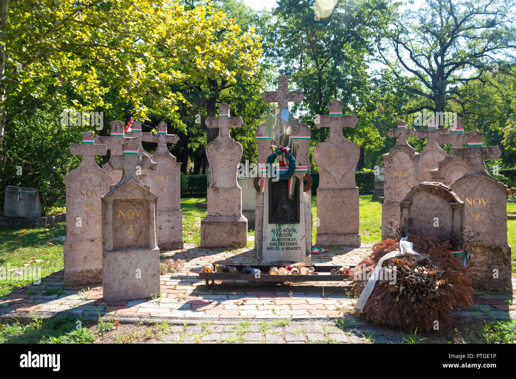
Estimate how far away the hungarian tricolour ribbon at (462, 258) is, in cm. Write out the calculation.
Edge pixels: (451, 249), (467, 266)
Physical span ≈ 33.5 cm
Apparent span = √((467 - 451)² + (266 - 249)²) = 23 px
Focal length ≈ 350 px
Distance from the camera = focal length × physical span / apparent span = 350 × 33.5 / 23 = 509.8 cm
